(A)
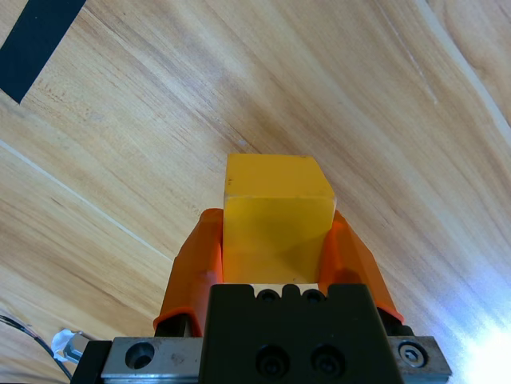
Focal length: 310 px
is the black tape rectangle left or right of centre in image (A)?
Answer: left
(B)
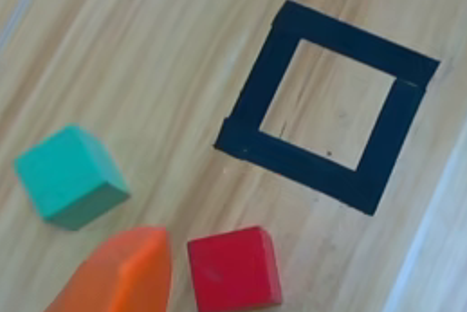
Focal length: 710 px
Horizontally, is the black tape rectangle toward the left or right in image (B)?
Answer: right
